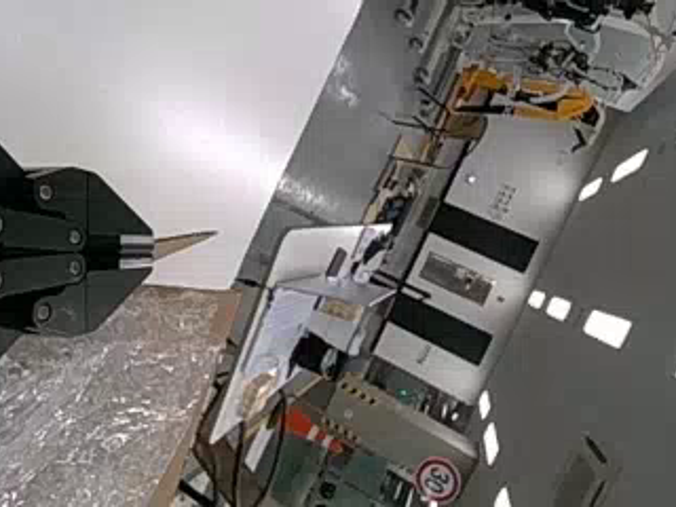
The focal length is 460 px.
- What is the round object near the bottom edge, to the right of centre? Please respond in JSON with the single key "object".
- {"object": "round sign with a red border"}
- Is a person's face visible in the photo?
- No, none is visible.
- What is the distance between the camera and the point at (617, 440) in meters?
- About 3.57m
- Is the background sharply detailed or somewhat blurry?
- Somewhat blurry.
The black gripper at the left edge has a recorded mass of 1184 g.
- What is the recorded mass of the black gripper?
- The recorded mass of the black gripper is 1184 g.
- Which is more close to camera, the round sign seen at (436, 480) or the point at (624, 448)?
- The point at (624, 448)
